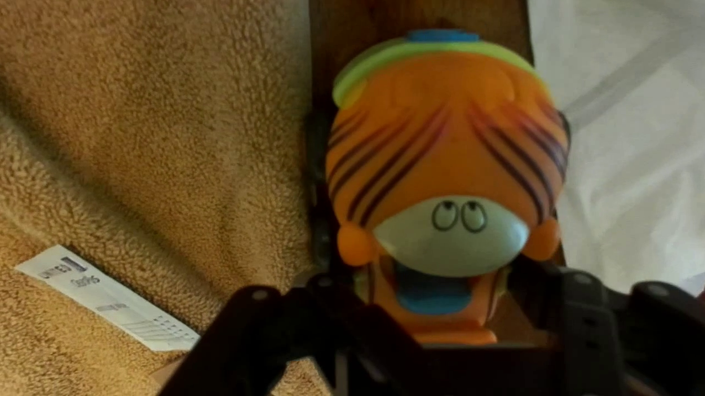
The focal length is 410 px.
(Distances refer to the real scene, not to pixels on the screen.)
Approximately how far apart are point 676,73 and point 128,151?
0.698 feet

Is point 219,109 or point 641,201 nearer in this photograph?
point 219,109

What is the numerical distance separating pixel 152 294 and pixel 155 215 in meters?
0.034

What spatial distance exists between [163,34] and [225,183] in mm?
60

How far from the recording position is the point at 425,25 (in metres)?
0.144

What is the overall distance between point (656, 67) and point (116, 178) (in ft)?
0.706

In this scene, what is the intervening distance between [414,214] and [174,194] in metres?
0.109

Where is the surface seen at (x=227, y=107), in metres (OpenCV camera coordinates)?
(-0.047, -0.035, 0.155)

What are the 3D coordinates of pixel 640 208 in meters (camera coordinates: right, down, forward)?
(0.129, 0.005, 0.181)

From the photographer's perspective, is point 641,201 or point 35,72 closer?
point 35,72

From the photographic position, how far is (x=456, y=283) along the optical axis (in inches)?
5.33

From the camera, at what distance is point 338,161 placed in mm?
128

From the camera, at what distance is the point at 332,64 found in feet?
0.497

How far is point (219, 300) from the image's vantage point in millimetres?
199

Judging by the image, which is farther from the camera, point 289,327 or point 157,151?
point 157,151

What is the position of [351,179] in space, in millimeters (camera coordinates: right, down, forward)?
(0, -6, 124)

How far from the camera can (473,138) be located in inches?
4.56

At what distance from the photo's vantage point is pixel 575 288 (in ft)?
0.386

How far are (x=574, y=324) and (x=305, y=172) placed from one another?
4.41 inches

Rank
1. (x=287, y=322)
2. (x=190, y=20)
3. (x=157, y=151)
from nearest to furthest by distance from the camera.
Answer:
(x=287, y=322)
(x=190, y=20)
(x=157, y=151)

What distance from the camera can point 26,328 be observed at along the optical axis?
200mm

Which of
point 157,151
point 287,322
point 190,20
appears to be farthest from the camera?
point 157,151

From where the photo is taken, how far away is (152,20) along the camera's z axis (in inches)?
5.48
